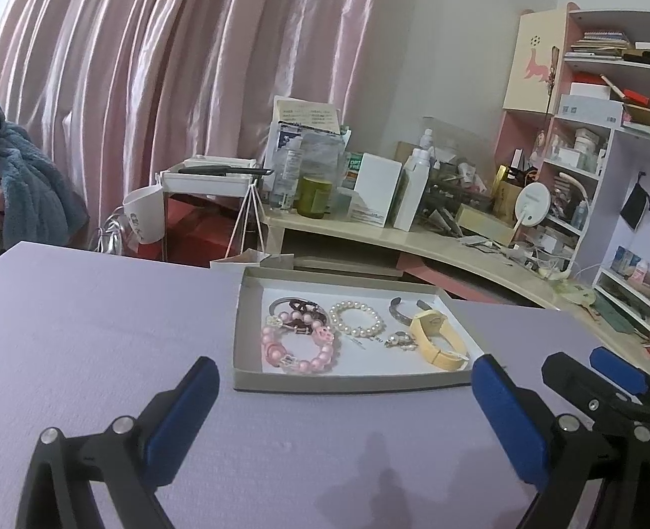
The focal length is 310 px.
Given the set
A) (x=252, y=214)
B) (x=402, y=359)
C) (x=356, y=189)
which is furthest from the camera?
(x=356, y=189)

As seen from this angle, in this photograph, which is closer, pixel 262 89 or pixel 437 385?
pixel 437 385

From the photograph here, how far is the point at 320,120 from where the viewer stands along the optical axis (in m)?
0.823

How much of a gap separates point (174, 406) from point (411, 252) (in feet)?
2.438

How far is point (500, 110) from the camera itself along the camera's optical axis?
42.10 inches

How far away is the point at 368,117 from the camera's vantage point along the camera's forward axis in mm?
1020

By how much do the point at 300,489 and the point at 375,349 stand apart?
190 millimetres

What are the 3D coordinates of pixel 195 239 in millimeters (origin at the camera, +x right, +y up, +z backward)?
(-302, 58, -672)

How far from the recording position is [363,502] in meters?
0.167

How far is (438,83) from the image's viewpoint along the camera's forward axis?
3.269ft

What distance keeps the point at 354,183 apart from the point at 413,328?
55.1 cm

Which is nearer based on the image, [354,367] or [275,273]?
[354,367]

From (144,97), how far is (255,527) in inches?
41.58

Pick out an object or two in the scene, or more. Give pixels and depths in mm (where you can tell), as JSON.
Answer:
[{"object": "white pearl bracelet", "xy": [355, 317]}, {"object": "shallow grey tray", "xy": [243, 343], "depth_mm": 298}, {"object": "yellow watch", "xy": [440, 341]}, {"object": "grey cuff", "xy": [400, 309], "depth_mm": 425}, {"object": "pink bead bracelet", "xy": [297, 351]}]

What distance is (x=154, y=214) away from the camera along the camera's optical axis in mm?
573

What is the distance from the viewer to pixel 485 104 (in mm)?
1052

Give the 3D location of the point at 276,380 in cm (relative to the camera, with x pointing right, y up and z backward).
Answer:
(-4.2, -9.6, -24.1)

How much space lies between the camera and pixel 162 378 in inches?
9.10
